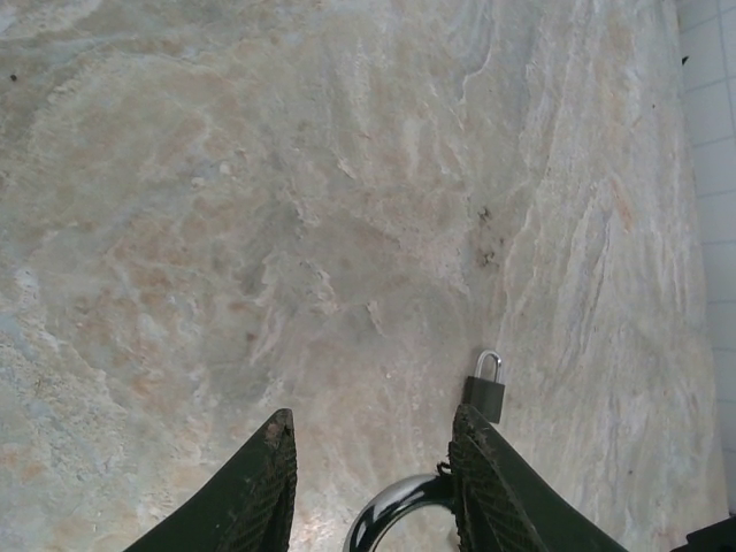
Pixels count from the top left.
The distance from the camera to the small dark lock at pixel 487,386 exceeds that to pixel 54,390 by 125 millimeters.
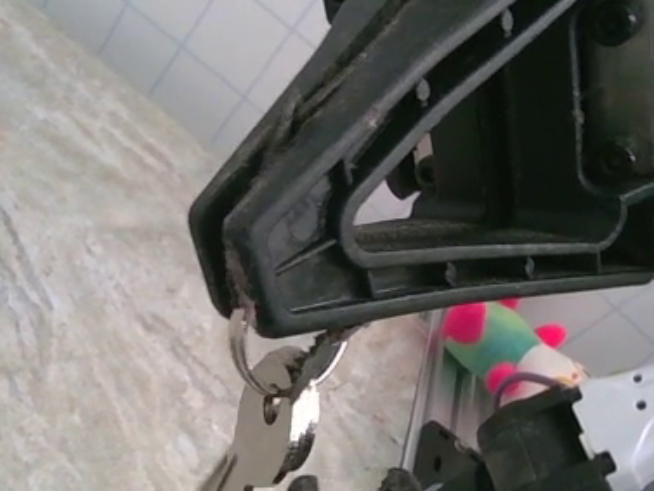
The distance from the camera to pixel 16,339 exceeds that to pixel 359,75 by 310 millimeters.
